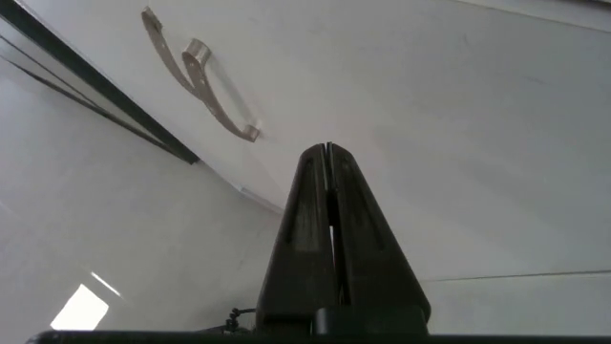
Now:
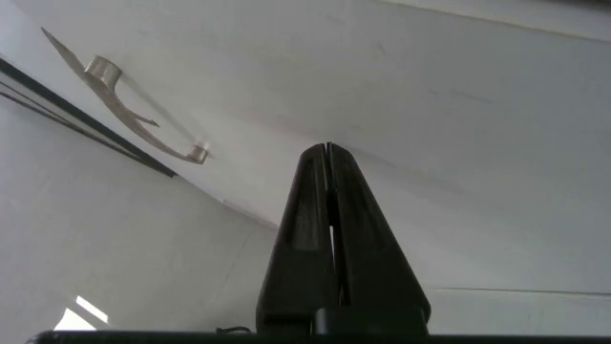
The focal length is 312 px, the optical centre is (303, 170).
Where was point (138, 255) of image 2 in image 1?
[155, 238]
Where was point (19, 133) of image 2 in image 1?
[45, 115]
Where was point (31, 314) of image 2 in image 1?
[51, 289]
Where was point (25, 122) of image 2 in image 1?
[51, 105]
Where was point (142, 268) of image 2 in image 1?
[158, 251]
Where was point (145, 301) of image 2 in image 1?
[159, 283]
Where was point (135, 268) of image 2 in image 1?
[151, 250]
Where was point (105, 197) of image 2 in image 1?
[125, 181]
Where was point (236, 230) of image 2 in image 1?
[250, 220]
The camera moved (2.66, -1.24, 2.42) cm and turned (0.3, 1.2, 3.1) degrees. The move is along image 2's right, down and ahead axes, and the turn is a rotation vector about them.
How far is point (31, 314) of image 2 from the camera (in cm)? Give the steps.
Same point in image 1: (51, 289)
Lens distortion: small
With the camera's turn undone = (51, 289) rotated by (-0.3, -1.2, -3.1) degrees = (46, 307)
Shift in x = 46 - 31 = 15 px
Pixels from centre = 46 - 303 = -257 px
Depth = (focal length * move right - pixels from centre * move ahead) / shift = (312 * 2.66 - (-257) * 2.42) / 15 = (829.92 - (-621.94)) / 15 = 1451.86 / 15 = 96.8 cm
